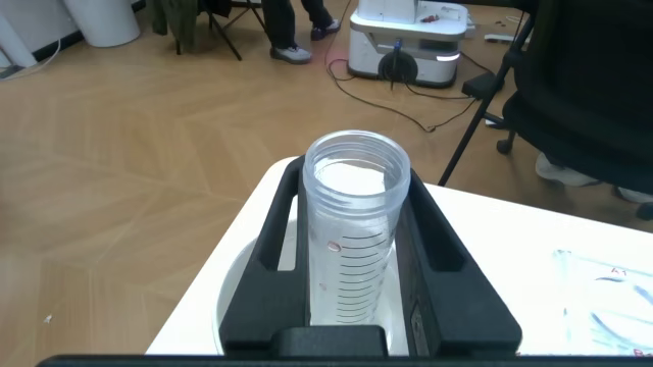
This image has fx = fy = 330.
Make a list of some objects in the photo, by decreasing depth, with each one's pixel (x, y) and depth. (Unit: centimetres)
- white power strip: [495, 38], 216.1 cm
- white mobile robot base: [415, 42], 161.8 cm
- black chair: [583, 68], 63.3 cm
- clear plastic bag: [608, 309], 20.0 cm

